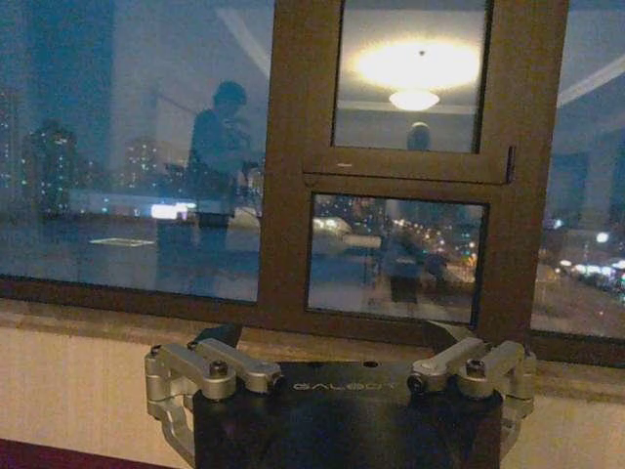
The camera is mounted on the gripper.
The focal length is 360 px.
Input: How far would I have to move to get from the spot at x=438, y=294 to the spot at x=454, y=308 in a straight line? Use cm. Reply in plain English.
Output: Close to 4.3 cm.
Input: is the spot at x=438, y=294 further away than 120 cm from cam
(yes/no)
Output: no
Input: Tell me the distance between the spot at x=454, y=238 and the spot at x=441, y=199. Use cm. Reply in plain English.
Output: Looks like 8.9 cm.
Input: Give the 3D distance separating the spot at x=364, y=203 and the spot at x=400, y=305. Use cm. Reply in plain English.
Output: It's about 22.8 cm.
